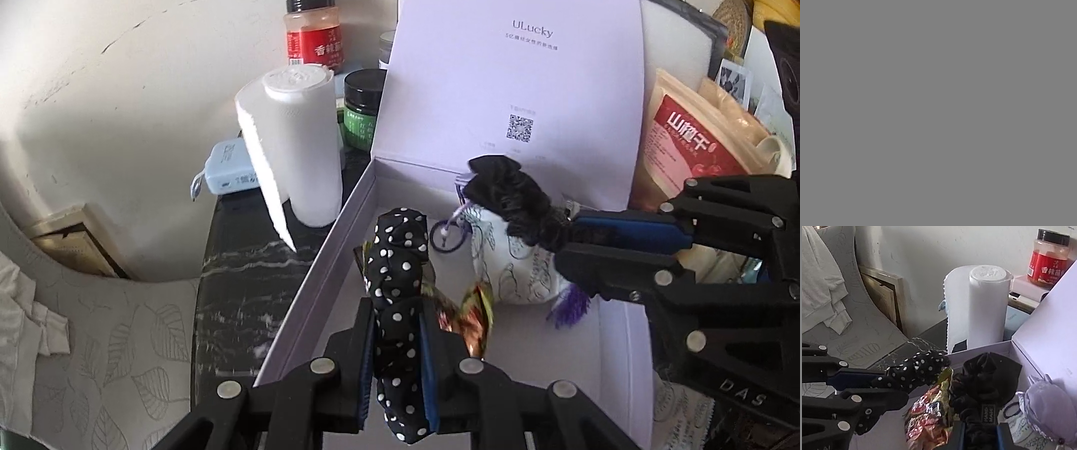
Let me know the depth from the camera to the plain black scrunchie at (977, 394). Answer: 129 mm
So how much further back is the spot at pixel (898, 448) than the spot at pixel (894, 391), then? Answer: 55 mm
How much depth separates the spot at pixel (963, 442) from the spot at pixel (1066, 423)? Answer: 42 mm
